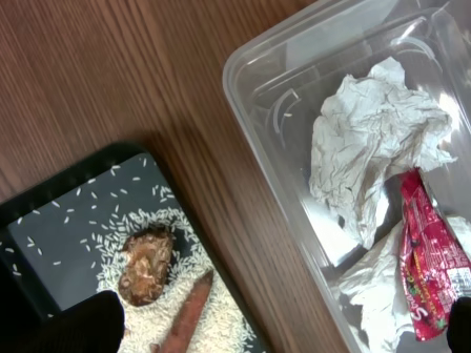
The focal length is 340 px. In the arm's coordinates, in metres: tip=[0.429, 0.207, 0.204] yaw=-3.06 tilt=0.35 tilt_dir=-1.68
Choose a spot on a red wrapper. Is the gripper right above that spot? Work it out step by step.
Red wrapper: at (436, 268)
Spot straight below the gripper: (270, 200)
Error right in the picture ≈ 0.132 m
Error up in the picture ≈ -0.049 m
Picture right, in the arm's axes = (cos(yaw), sin(yaw)) = (cos(-3.06), sin(-3.06)) = (-0.997, -0.082)
Picture up, in the arm's axes = (-sin(yaw), cos(yaw)) = (0.082, -0.997)
Move = error right × picture right + error up × picture up = 0.132 × (-0.997, -0.082) + (-0.049) × (0.082, -0.997) = (-0.136, 0.038) m
New position = tip + move = (0.429, 0.207) + (-0.136, 0.038) = (0.293, 0.245) m
Distance to move = √((-0.136)² + 0.038²) = 0.141 m
Lined up (within 0.02 m)? 0.141 ≥ 0.02, so no
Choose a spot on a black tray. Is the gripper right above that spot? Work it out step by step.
Black tray: at (11, 300)
Spot straight below the gripper: (270, 200)
Error right in the picture ≈ -0.227 m
Error up in the picture ≈ -0.088 m
Picture right, in the arm's axes = (cos(yaw), sin(yaw)) = (cos(-3.06), sin(-3.06)) = (-0.997, -0.082)
Picture up, in the arm's axes = (-sin(yaw), cos(yaw)) = (0.082, -0.997)
Move = error right × picture right + error up × picture up = -0.227 × (-0.997, -0.082) + (-0.088) × (0.082, -0.997) = (0.219, 0.106) m
New position = tip + move = (0.429, 0.207) + (0.219, 0.106) = (0.648, 0.313) m
Distance to move = √(0.219² + 0.106²) = 0.243 m
Lined up (within 0.02 m)? 0.243 ≥ 0.02, so no
